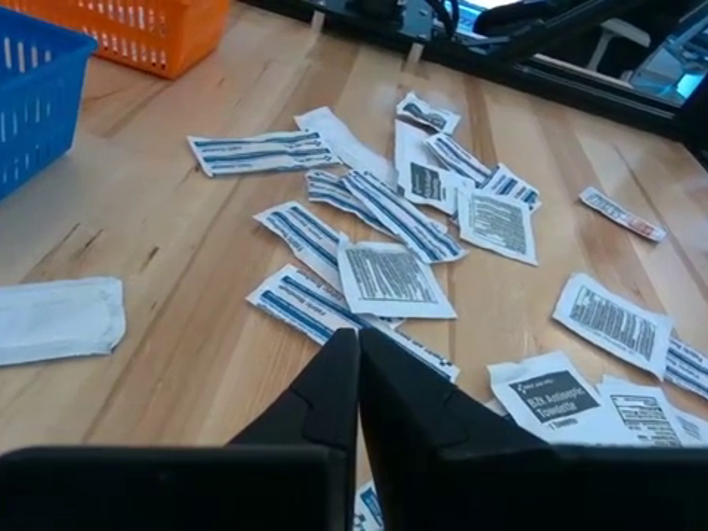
Seen from the camera, point <373, 370> lies at a depth of 9 centimeters.
Going straight from point <667, 347> to point <409, 250> covers 14 centimeters.
Depth-wise, of point <109, 31> and point <409, 250>, the nearer is point <409, 250>.
The distance of point <478, 457> from point <40, 78> is about 22 centimeters.
Looking at point <478, 457> and point <667, 347>, the camera sits closer to point <478, 457>.
Point <40, 78> lies at roughly 19 centimeters from the camera.
Looking through the camera, point <56, 165> is about 23 centimeters away.
